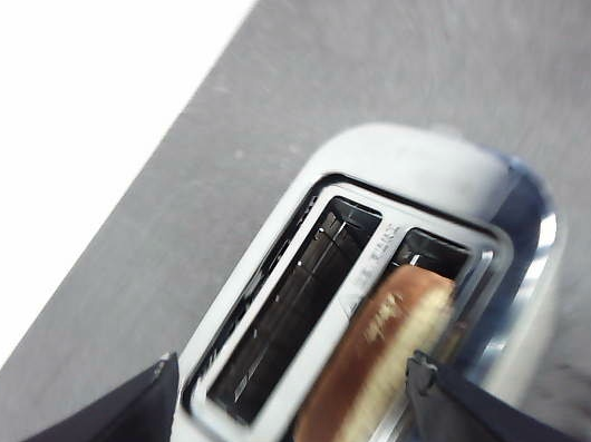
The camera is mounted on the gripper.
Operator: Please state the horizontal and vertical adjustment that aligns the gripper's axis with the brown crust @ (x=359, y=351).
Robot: right by 2.8 centimetres and down by 4.0 centimetres
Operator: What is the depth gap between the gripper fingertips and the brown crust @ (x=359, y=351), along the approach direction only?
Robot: 8.0 centimetres
